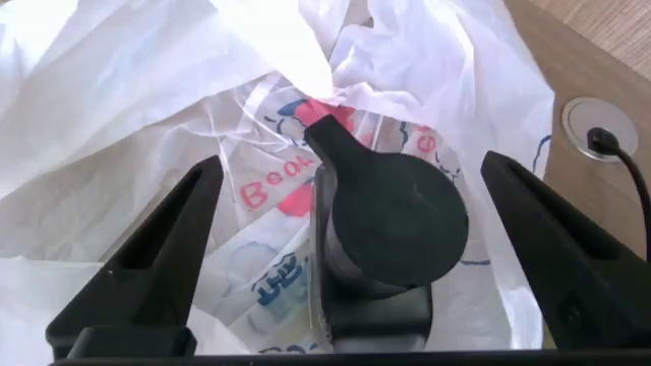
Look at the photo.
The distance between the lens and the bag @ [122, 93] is 199 mm.
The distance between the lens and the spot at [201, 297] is 180 mm.
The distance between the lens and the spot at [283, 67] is 223 mm.
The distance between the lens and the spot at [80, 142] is 198 mm.
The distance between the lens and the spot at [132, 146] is 206 mm.
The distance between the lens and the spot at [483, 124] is 150 mm.
